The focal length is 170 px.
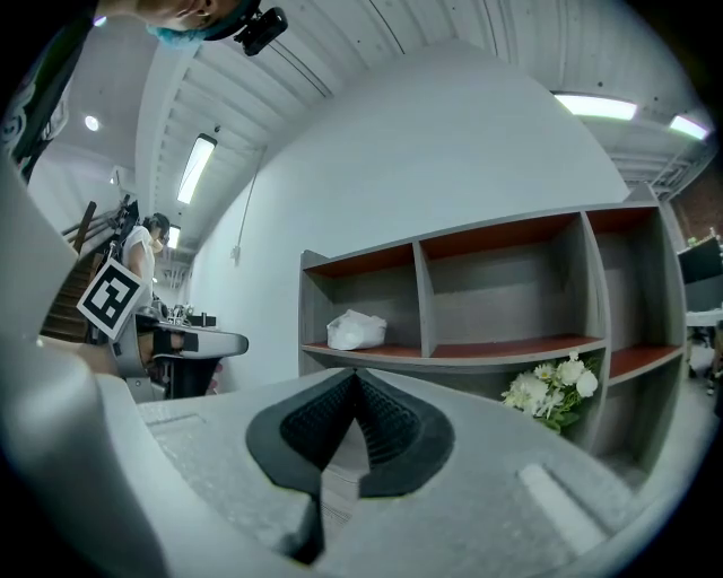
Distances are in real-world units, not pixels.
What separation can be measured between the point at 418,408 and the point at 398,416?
1.2 centimetres

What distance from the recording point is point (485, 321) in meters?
0.321

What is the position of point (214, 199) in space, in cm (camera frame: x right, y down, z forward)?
(-219.0, -131.5, 189.2)

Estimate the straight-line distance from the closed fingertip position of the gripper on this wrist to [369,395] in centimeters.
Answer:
2.4

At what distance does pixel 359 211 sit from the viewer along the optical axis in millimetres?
545

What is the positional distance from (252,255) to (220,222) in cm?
133.2

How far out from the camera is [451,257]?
377mm

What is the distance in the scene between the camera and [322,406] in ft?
0.244

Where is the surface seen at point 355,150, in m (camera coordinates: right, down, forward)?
(-0.028, -0.583, 0.611)

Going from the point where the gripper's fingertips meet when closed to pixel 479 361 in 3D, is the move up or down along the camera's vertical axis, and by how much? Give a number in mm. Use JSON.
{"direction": "down", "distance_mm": 59}

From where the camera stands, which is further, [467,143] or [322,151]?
[322,151]

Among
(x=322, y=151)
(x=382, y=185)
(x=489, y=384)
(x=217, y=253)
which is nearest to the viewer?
(x=489, y=384)

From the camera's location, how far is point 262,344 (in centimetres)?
75.0

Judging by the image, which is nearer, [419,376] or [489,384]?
[489,384]

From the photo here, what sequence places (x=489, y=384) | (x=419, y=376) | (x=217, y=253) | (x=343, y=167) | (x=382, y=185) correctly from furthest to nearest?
(x=217, y=253) > (x=343, y=167) > (x=382, y=185) > (x=419, y=376) > (x=489, y=384)

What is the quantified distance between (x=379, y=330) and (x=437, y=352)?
0.134 metres

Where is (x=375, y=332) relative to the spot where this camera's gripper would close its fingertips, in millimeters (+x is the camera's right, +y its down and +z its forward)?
(37, 44, 256)

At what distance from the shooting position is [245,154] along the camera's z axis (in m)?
1.381

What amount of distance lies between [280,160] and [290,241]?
806mm

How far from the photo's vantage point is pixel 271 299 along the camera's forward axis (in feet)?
2.464

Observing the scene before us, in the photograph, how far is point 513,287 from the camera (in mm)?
295

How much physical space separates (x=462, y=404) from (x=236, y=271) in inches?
53.98

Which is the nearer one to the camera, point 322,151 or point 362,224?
point 362,224

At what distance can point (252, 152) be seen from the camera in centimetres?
139.1

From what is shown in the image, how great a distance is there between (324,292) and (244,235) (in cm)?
101.1

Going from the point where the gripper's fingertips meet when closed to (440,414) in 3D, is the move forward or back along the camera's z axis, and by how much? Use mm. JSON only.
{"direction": "back", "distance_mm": 50}

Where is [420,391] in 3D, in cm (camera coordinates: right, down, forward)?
(3.0, 5.3, 7.7)
